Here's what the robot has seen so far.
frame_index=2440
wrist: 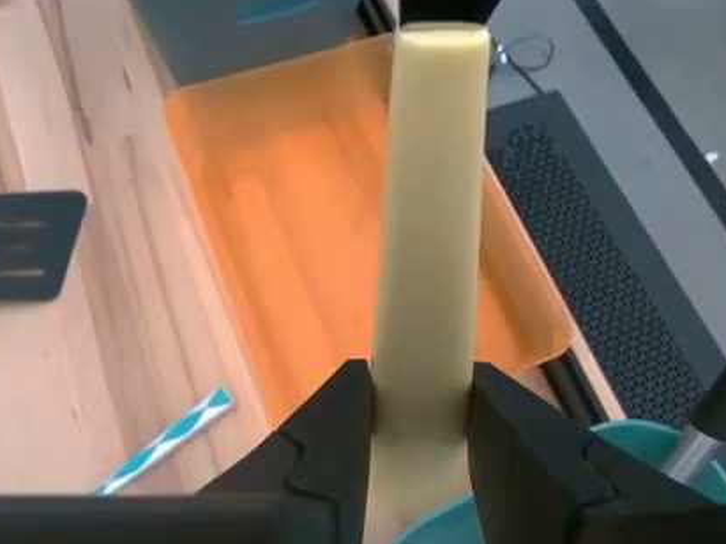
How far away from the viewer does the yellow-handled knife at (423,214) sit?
8.7 cm
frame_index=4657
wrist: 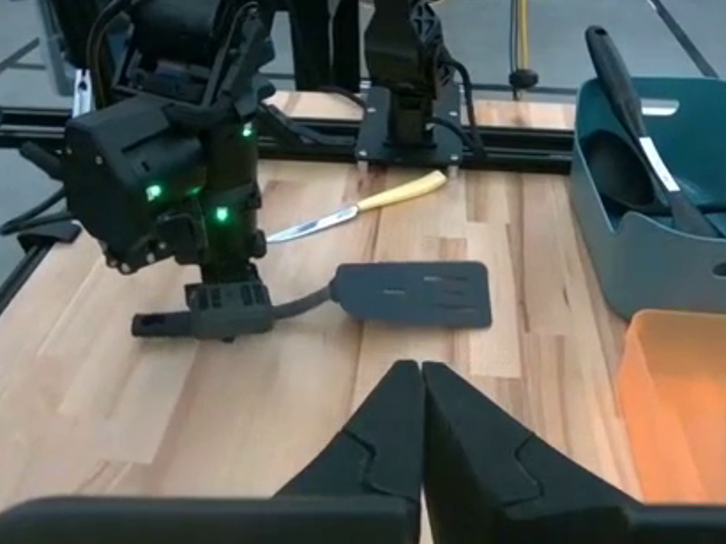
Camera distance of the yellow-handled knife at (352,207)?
63.0 cm
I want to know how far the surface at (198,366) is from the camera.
47.8 cm
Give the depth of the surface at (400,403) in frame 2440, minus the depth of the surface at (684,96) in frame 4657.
-51.4 cm
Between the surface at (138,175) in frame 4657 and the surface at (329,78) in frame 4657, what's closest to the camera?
The surface at (138,175) in frame 4657
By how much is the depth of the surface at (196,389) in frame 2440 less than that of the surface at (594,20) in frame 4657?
304.1 cm
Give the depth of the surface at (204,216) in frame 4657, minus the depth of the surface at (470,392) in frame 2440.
30.5 cm
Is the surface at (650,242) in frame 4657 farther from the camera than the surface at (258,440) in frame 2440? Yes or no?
Yes
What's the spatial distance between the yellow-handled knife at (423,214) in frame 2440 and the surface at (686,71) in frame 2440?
188.3 cm
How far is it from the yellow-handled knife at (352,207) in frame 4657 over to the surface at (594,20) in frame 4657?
342.6 cm
